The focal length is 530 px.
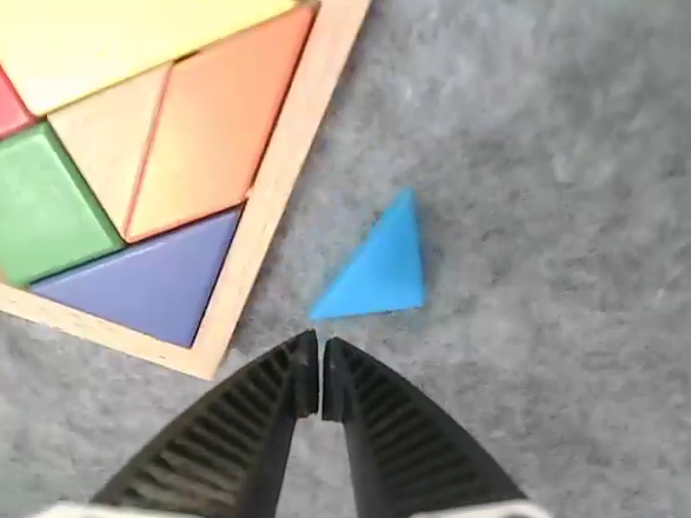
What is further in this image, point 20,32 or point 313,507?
point 313,507

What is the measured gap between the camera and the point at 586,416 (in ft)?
0.567

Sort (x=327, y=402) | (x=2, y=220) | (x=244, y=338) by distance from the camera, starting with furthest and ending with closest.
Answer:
(x=244, y=338) → (x=2, y=220) → (x=327, y=402)

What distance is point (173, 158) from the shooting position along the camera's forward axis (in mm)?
133

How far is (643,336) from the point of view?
15.9 cm

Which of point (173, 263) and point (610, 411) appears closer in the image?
point (173, 263)

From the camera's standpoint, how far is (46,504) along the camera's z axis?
200mm

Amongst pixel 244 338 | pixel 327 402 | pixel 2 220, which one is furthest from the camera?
pixel 244 338

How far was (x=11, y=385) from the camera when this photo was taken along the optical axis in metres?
0.177

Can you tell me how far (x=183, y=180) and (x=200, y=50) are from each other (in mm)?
32

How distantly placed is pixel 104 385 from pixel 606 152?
0.166m

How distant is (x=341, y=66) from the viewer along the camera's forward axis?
124 mm

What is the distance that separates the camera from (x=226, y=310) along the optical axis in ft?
0.502

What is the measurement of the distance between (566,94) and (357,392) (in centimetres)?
8.9

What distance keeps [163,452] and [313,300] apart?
79mm

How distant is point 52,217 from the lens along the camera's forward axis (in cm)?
13.9

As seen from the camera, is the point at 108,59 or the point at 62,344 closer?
the point at 108,59

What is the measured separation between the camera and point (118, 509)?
0.074 meters

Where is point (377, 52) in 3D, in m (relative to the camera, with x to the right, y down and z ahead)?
(0.008, -0.050, 0.130)

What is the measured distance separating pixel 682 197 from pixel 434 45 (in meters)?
0.078

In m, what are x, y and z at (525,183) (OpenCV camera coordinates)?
(0.048, -0.020, 0.142)

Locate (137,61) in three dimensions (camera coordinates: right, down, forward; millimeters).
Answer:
(-47, -45, 123)

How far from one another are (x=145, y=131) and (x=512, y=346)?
4.72 inches
